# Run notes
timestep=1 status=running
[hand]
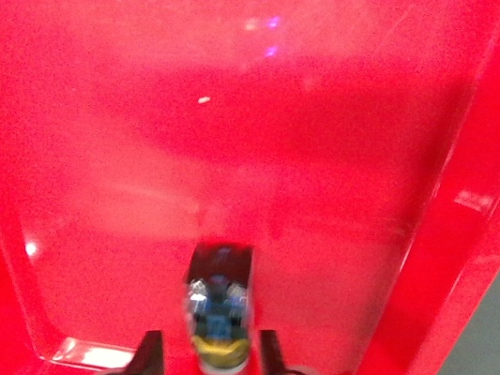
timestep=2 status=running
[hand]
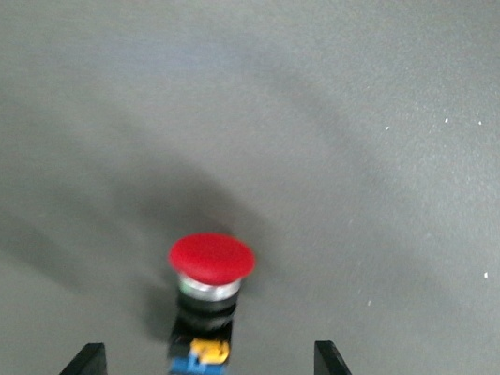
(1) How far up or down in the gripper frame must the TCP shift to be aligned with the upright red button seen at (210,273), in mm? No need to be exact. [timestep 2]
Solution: 44 mm up
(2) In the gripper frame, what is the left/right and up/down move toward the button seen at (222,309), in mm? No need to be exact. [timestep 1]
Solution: 5 mm to the right / 28 mm up
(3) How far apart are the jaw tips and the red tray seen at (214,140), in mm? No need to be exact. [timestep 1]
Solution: about 101 mm
